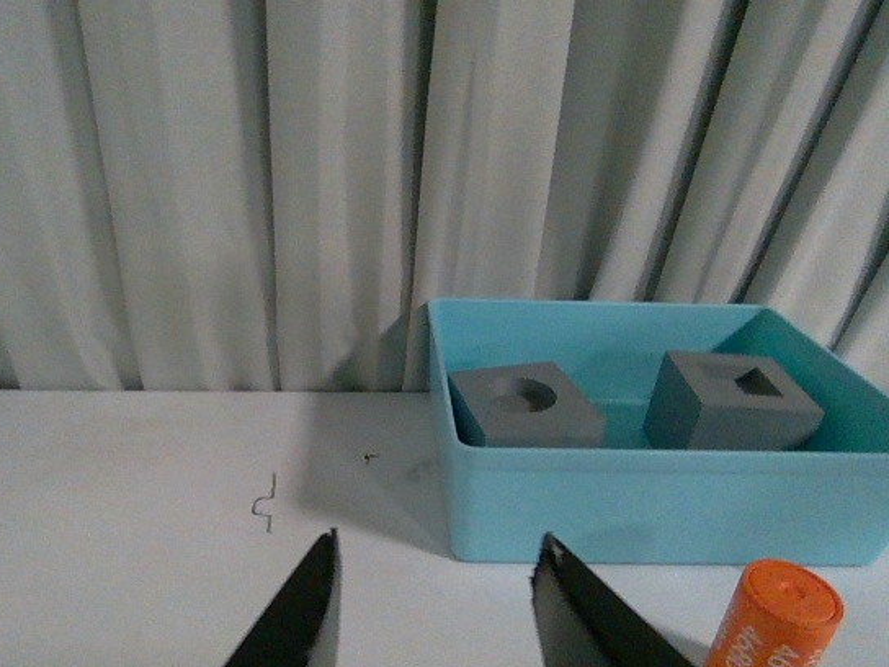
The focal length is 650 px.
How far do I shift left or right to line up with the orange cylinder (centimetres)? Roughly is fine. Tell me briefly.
It's 19 centimetres right.
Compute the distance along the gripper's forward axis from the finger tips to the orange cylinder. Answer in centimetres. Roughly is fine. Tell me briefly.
Something like 14 centimetres.
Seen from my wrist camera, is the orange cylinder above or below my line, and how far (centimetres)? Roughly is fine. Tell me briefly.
Target offset 19 centimetres down.
